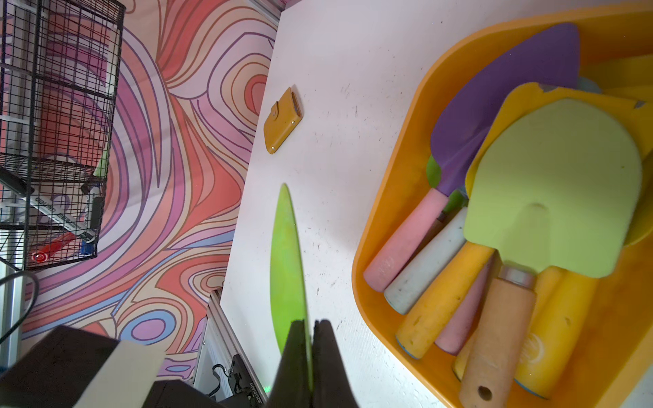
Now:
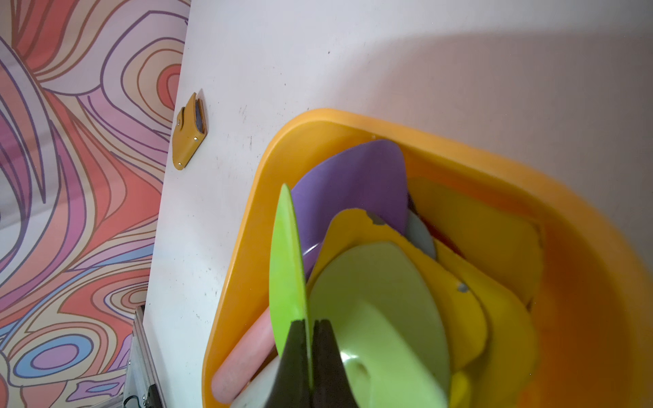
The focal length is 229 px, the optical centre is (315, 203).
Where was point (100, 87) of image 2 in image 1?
[206, 93]
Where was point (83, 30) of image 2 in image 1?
[200, 48]
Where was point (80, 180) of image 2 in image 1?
[184, 169]
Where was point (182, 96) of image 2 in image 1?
[270, 96]
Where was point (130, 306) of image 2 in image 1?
[207, 290]
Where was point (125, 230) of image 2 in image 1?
[211, 217]
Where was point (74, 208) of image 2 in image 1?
[177, 194]
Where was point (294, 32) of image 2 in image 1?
[400, 17]
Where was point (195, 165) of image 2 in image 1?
[288, 146]
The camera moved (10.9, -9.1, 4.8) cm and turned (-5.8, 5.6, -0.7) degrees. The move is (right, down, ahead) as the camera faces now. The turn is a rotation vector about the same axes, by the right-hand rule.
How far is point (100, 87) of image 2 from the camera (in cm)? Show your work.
Match in image 1: (206, 93)
Lens distortion: small, but non-square pixels can throw off triangulation
Estimated depth ≈ 43.9 cm
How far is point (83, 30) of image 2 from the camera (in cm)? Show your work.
Match in image 1: (200, 48)
Lens distortion: small, but non-square pixels can throw off triangulation
Estimated depth ≈ 40.2 cm
